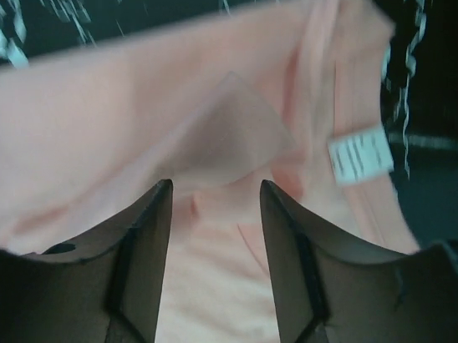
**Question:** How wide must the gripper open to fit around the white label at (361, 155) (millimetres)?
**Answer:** 33mm or so.

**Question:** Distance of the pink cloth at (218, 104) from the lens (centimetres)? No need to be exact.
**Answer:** Somewhere near 19cm.

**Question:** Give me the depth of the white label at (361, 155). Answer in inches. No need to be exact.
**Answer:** The white label at (361, 155) sits about 7in away.

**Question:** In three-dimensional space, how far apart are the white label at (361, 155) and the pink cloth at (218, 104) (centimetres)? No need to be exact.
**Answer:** That's roughly 9cm.

